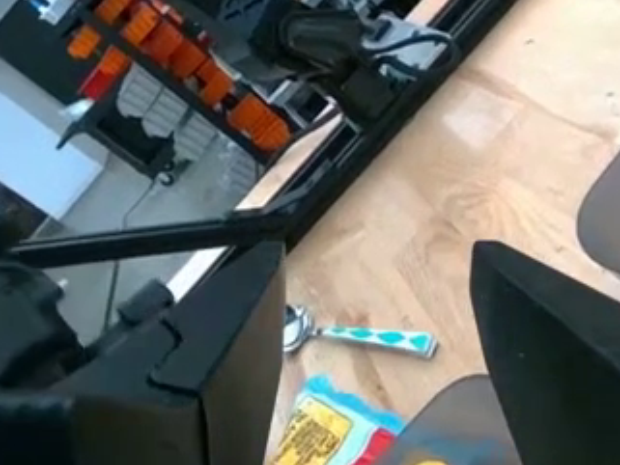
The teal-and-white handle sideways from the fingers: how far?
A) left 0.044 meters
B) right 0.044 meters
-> B
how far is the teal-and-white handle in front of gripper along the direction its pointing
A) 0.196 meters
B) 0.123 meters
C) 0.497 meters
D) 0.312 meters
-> A
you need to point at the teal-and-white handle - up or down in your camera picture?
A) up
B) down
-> B
